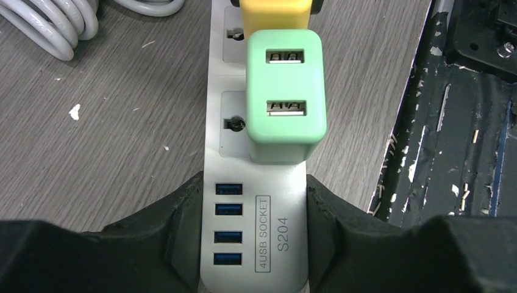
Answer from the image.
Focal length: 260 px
- In the direction the gripper is pointing, how far off is the yellow plug at pixel (268,14), in cm?
- ~1.2 cm
- Which way, and how far, should the hand shift sideways to be centered on the green plug at pixel (286,121), in cm?
- right by 1.1 cm
- Does the ray from the fingers go within 4 cm of the yellow plug at pixel (268,14)?
- no
- Does the white power strip at pixel (264,265) lie closer than 10 cm to the tips of the claw?
- yes
